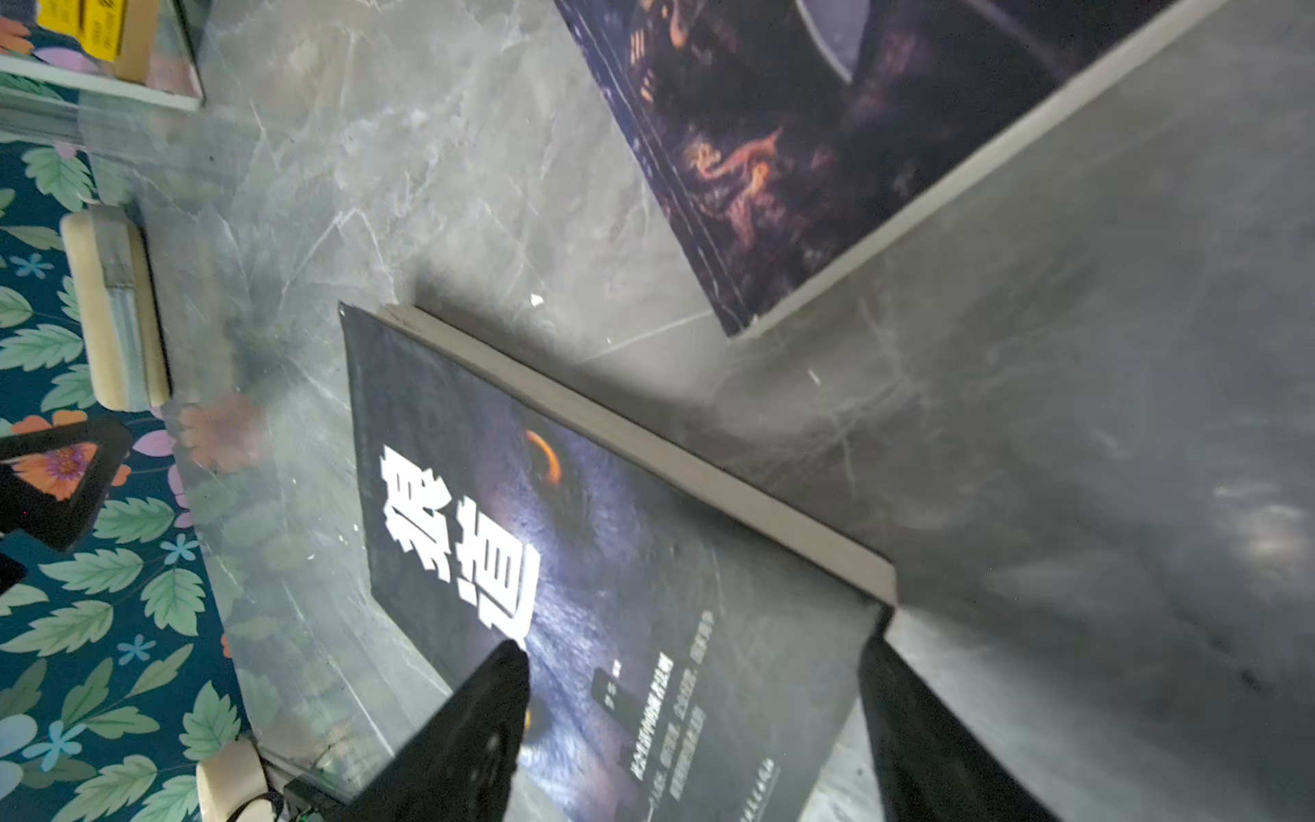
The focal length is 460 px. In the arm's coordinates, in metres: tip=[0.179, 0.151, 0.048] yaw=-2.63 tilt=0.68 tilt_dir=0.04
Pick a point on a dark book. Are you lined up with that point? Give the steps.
Dark book: at (691, 638)
Where the gripper would land if lowered straight down: (739, 600)
Gap right in the picture: about -0.014 m
Gap up in the picture: about -0.015 m
Picture right, in the arm's axes = (cos(yaw), sin(yaw)) = (cos(-2.63), sin(-2.63)) = (-0.872, -0.490)
Picture up, in the arm's axes = (-sin(yaw), cos(yaw)) = (0.490, -0.872)
Move = gap right * picture right + gap up * picture up = -0.014 * (-0.872, -0.490) + (-0.015) * (0.490, -0.872) = (0.005, 0.020) m
New position = tip + move = (0.179, 0.151) + (0.005, 0.020) = (0.184, 0.171) m
Distance to move = sqrt(0.005^2 + 0.020^2) = 0.021 m
Lined up (within 0.02 m)? 0.021 >= 0.02, so no
